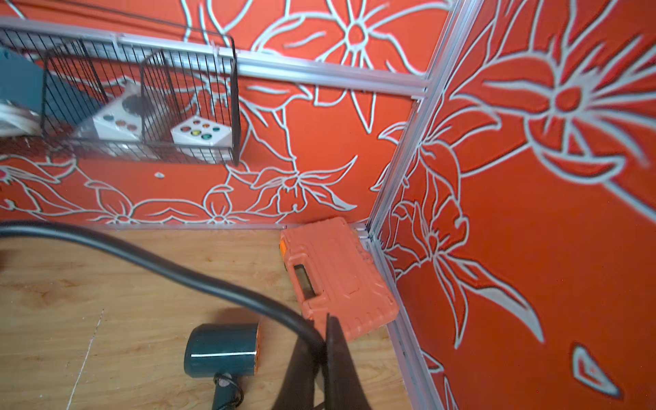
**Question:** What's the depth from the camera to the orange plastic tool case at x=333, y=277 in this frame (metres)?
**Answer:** 0.503 m

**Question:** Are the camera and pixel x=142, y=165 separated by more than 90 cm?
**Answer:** no

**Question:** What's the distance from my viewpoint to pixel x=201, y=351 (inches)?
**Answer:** 14.4 in

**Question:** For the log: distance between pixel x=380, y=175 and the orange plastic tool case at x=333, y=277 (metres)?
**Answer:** 0.299 m

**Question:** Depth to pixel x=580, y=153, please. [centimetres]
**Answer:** 24.8 cm

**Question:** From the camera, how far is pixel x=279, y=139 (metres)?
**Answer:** 0.536 m

